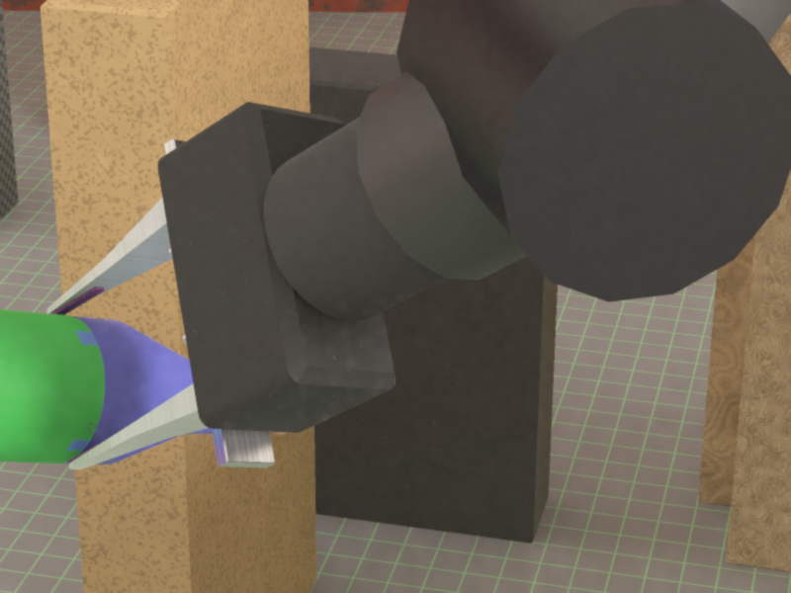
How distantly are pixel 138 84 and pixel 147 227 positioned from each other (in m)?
0.890

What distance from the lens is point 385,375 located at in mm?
753

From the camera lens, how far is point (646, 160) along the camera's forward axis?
0.628 metres

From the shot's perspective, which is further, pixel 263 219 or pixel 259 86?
pixel 259 86

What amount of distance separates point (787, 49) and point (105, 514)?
32.03 inches

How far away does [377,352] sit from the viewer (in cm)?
75.4

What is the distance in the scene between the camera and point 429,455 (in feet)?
7.911

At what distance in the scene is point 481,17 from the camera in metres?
0.650

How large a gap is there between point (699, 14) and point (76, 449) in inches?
13.72

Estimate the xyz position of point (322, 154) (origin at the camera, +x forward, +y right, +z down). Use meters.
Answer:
(0.720, -0.025, -0.048)

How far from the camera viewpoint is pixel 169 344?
5.852 feet

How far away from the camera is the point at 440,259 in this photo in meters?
0.694

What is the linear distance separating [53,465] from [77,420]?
69.94 inches

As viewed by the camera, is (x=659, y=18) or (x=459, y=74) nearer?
(x=659, y=18)

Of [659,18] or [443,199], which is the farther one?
[443,199]

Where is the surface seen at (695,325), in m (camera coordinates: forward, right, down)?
(2.916, 0.410, 0.040)

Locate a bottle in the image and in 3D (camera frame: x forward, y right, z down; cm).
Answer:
(78, 384), at (83.5, -12.4, 3.5)

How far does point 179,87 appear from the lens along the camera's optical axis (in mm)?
1706
